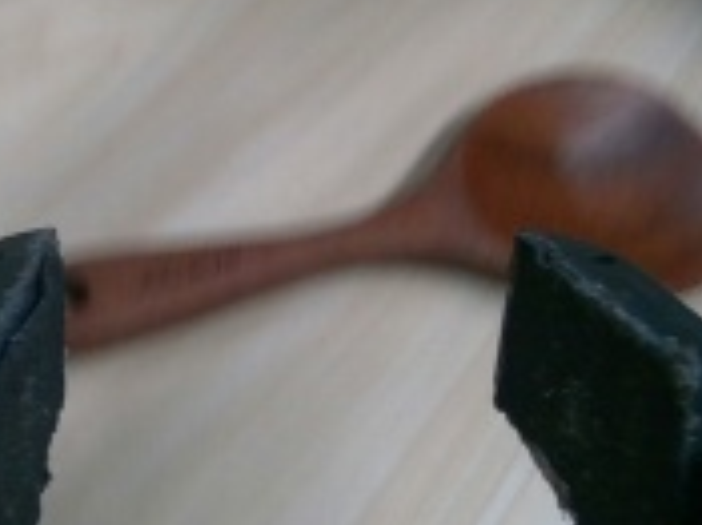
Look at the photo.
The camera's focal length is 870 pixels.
<question>Need depth of the spot at (18, 138) from the camera. [metres] Number only.</question>
<answer>0.217</answer>
<question>Could you estimate how far the spot at (607, 298) is from the camera? [metres] Number only.</question>
<answer>0.089</answer>
<question>Does the spot at (455, 238) lie farther from the camera than the spot at (90, 494)?</question>
<answer>yes</answer>
